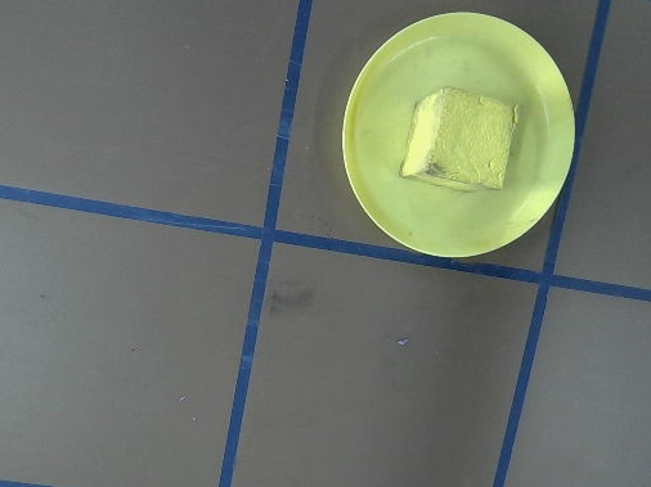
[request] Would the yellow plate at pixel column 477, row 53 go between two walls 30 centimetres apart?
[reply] yes
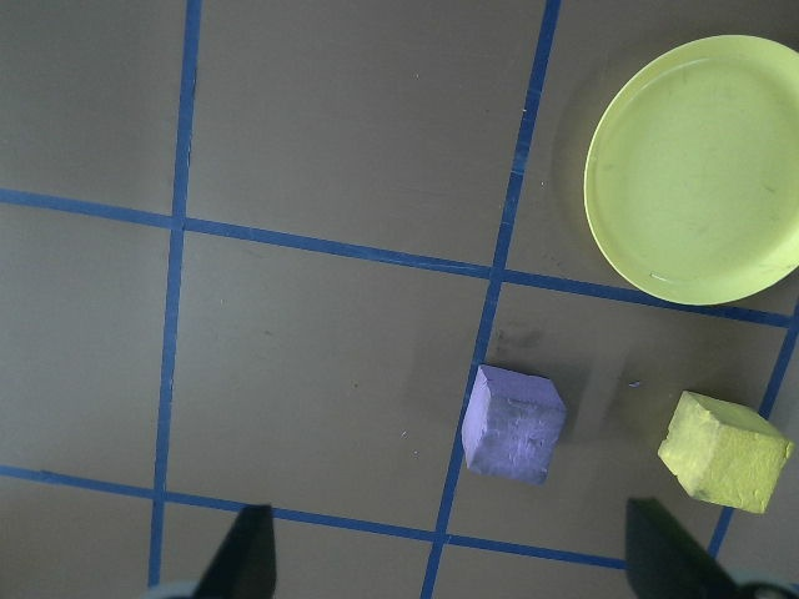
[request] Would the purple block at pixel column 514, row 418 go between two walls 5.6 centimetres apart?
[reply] no
